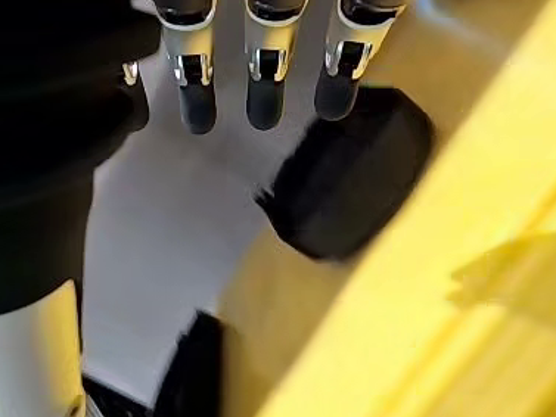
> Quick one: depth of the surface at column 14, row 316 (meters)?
~0.063 meters
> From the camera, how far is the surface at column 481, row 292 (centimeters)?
~19.8 centimeters
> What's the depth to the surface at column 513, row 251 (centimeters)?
~19.4 centimeters
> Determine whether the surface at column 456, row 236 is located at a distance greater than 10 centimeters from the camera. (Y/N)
Y
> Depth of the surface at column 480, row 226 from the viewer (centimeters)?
~22.1 centimeters
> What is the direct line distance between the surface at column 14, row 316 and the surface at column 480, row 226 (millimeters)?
~204 millimeters
